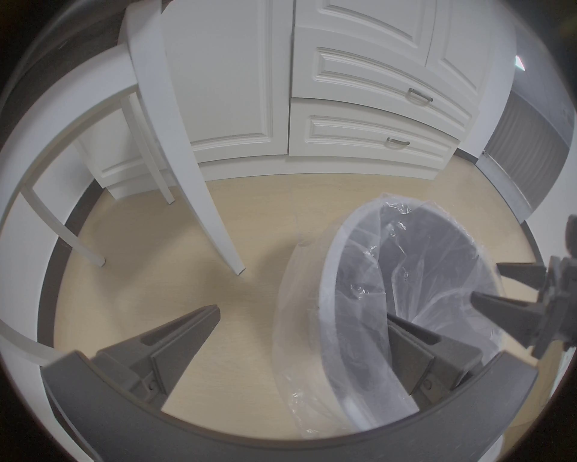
Q1. I'd like the distance from the camera to point (175, 191). Measure in millimeters. Reply in plain English.
A1. Point (175, 191) is at a depth of 493 mm.

Q2. Kindly provide the distance between point (163, 247) and point (223, 112). Measure in millimeters. Reply in plain English.
A2. As the crow flies, point (163, 247) to point (223, 112) is 404 mm.

Q3. Tell me which of point (309, 157) and point (403, 201) is more distant from the lens. Reply in plain English.
A3. As for point (309, 157) and point (403, 201), the farther away is point (309, 157).

Q4. Estimate the distance that separates point (324, 327) and point (403, 201). Measure in millimeters. Reply in plain English.
A4. Taking depth into account, point (324, 327) and point (403, 201) are 134 mm apart.

Q5. How much distance separates the camera from point (163, 247), in millimeters? Reply in plain English.
A5. Along the camera's viewing axis, point (163, 247) is 362 mm out.

Q6. Who's closer to the camera, point (223, 112) or point (324, 327)? Reply in plain English.
A6. For point (223, 112) versus point (324, 327), closer to the camera is point (324, 327).

Q7. Guess how far point (398, 130) is from the lens. Measure in millimeters. Reply in plain English.
A7. Measured from the camera, point (398, 130) is 411 mm away.

